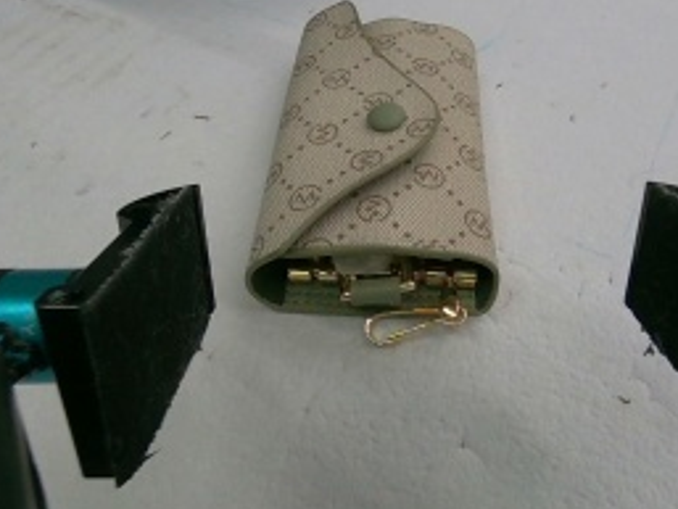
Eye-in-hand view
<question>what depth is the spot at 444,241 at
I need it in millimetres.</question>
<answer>137 millimeters.</answer>
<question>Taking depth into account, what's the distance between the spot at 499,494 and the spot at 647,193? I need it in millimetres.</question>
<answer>70 millimeters.</answer>
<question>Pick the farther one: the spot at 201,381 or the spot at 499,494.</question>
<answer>The spot at 201,381.</answer>
